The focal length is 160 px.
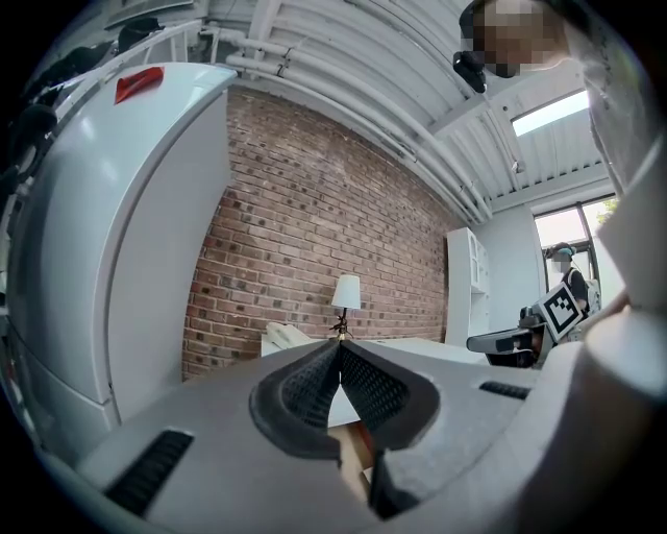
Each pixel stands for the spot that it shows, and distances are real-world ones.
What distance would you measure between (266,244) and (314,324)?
0.512 metres

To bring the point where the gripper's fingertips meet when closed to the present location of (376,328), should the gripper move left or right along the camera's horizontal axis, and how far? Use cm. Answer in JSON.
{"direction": "right", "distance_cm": 28.8}

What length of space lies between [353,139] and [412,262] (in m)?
1.236

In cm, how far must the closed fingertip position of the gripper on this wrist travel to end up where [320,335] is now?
82.7

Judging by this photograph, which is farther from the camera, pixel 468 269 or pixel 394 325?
pixel 468 269

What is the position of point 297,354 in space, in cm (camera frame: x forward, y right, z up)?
(8.5, -2.2, -5.2)

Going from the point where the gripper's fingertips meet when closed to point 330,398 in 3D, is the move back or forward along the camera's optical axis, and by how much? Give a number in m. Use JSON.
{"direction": "back", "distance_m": 0.019}

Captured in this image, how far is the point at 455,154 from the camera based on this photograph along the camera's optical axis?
1.429m

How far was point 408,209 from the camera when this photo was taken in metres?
1.382

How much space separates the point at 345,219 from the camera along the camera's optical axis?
3.386 feet

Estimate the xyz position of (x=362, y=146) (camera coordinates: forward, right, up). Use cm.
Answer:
(123.3, 25.4, 109.7)

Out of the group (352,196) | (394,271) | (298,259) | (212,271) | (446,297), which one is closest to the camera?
(212,271)

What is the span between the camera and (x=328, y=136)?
42.25 inches

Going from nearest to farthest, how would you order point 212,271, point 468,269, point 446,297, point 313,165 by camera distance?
1. point 212,271
2. point 313,165
3. point 468,269
4. point 446,297

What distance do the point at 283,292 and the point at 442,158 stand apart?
1.962 metres

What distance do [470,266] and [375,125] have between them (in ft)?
5.290

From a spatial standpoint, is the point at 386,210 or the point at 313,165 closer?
the point at 313,165

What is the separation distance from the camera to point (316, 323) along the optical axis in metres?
0.854

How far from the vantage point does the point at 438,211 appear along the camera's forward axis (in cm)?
169.4

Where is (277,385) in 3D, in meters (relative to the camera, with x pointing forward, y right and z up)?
(0.055, -0.024, -0.051)

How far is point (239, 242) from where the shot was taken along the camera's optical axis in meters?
0.723

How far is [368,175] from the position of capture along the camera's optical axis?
1199mm

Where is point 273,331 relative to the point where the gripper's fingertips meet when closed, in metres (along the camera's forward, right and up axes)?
(0.505, -0.266, -0.225)

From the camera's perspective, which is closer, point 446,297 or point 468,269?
point 468,269

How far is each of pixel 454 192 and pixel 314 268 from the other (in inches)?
83.73

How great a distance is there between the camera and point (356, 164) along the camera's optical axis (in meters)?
1.161

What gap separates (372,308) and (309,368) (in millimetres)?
1035
